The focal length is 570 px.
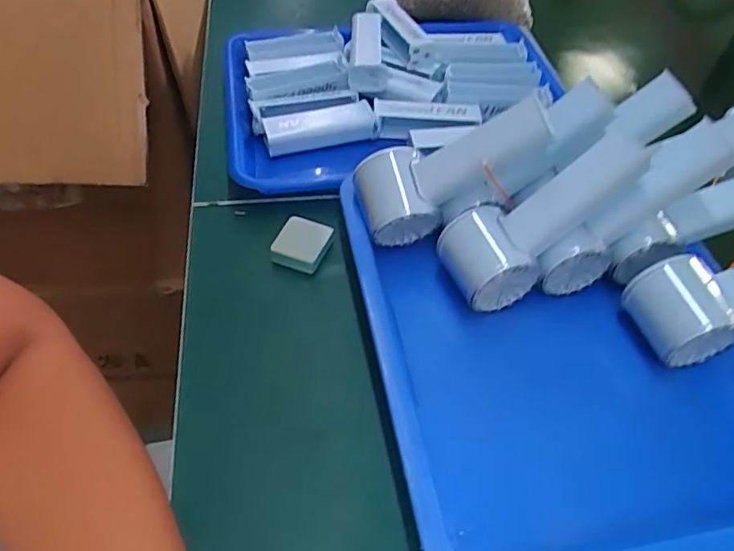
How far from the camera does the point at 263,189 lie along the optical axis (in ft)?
1.568

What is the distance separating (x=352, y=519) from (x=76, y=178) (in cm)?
39.0

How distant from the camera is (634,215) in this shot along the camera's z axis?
39.4 centimetres

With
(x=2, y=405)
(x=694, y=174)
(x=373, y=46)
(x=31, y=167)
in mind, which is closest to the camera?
(x=2, y=405)

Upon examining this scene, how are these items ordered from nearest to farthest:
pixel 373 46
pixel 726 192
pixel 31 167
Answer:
pixel 726 192, pixel 31 167, pixel 373 46

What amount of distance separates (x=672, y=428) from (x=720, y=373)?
51mm

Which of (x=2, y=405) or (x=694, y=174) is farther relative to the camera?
(x=694, y=174)

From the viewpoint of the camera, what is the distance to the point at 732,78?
0.988 m

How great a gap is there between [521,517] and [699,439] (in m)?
0.138

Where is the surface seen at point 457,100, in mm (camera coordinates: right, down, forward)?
(87, -169, 550)

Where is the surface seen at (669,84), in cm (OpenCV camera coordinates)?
(21.5, -13.6, 40.5)

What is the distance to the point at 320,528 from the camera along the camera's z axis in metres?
0.323

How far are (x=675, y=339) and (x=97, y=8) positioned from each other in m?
0.514

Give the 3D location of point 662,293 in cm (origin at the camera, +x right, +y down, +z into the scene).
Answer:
(20.0, 1.2, 38.4)

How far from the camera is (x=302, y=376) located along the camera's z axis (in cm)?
38.2

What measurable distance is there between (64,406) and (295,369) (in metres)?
0.144

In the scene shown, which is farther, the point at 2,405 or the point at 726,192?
the point at 726,192

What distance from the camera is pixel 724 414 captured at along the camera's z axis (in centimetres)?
39.0

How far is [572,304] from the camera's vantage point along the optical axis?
437mm

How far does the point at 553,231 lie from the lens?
0.393 meters

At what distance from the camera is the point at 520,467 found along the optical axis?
17.38 inches

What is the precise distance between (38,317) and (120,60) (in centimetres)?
28.8

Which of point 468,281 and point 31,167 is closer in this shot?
point 468,281
